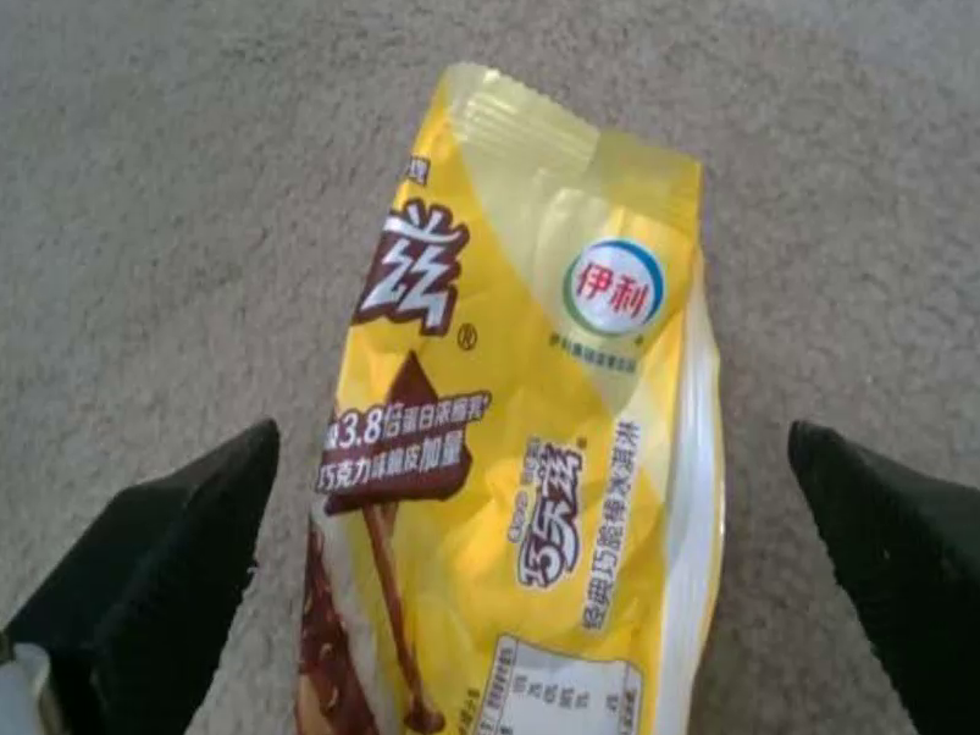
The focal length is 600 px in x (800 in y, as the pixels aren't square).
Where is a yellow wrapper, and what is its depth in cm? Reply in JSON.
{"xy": [518, 529], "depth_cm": 12.5}
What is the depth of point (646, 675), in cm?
11.4
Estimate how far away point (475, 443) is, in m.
0.127
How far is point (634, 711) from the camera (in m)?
0.112
